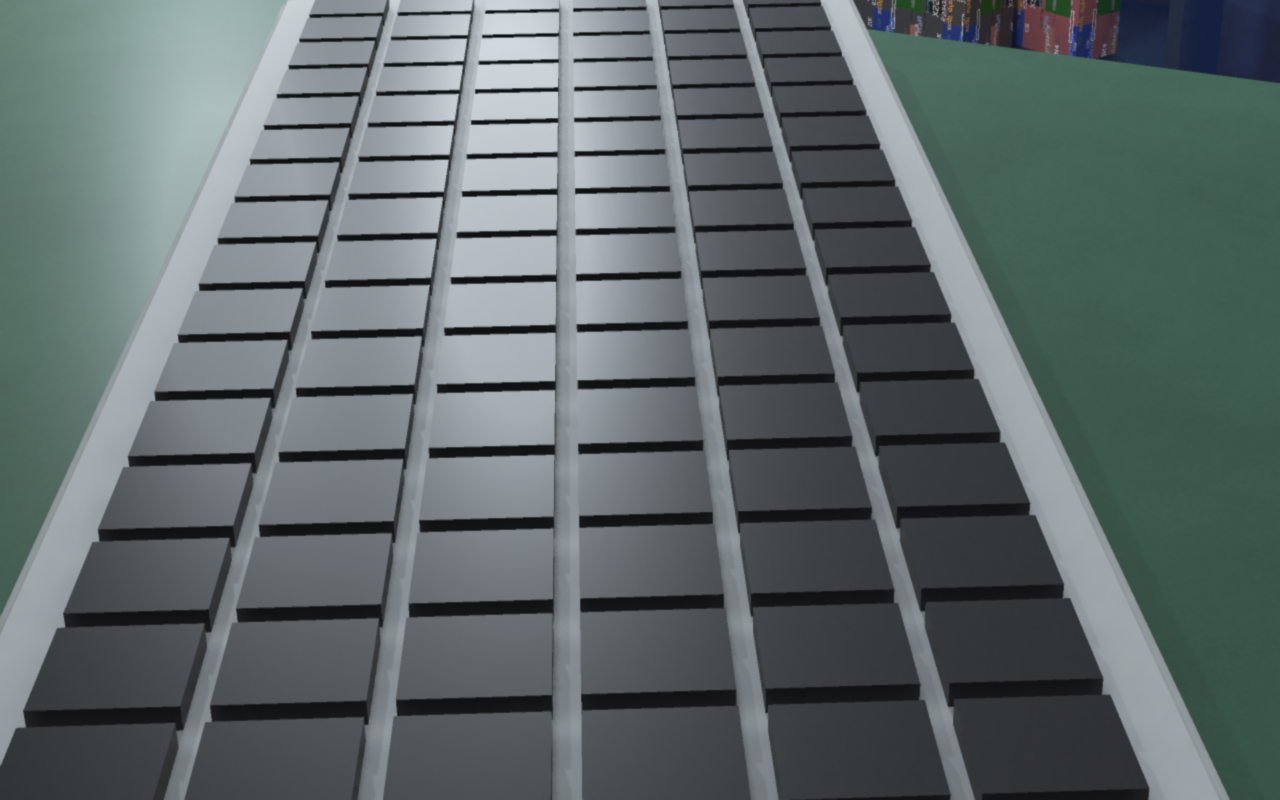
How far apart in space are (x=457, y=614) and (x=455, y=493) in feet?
0.084

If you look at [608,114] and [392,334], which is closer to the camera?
[392,334]

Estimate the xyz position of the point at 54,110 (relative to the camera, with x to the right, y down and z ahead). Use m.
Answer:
(-0.126, -0.062, 0.451)

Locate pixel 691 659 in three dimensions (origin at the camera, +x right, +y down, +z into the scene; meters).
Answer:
(0.005, 0.027, 0.222)

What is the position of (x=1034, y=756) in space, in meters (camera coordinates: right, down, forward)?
(0.038, 0.035, 0.205)

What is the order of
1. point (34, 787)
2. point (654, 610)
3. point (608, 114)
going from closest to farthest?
point (34, 787)
point (654, 610)
point (608, 114)

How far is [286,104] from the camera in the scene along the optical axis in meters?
0.397

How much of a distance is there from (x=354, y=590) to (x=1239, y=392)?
149mm

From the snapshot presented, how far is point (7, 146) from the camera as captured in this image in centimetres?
43.0

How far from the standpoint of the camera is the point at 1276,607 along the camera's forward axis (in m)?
0.261

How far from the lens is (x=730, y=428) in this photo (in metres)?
0.271

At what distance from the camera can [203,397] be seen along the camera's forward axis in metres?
0.284

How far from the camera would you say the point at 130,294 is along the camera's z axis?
0.358 metres

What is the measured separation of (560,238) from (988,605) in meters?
0.131

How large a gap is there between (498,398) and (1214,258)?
0.149 meters

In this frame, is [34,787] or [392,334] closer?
[34,787]

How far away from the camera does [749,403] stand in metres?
0.277

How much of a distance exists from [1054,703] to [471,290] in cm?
13.0

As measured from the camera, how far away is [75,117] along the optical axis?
0.447 m

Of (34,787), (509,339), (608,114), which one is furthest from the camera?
(608,114)

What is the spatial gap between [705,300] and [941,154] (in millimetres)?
124

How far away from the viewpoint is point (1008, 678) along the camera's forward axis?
21.7 centimetres

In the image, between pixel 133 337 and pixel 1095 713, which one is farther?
pixel 133 337
